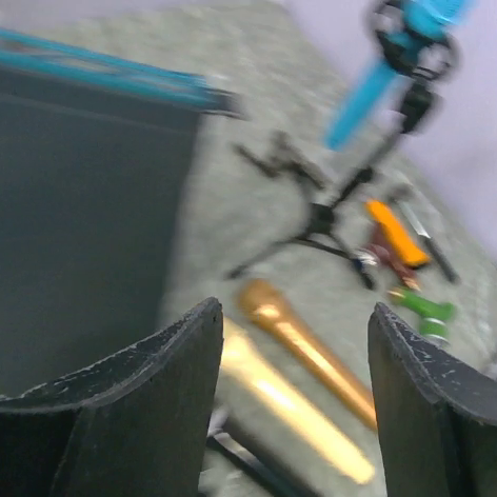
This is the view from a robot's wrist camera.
> In photo terms, if a rope tied to the stand at pixel (416, 102) is pulled leftwards, does the stand at pixel (416, 102) move away from the centre or toward the centre?
Toward the centre.
> To line up the gripper with the gold microphone at pixel (264, 304), which way, right or left, should the gripper be moved in the camera's view?
Left.
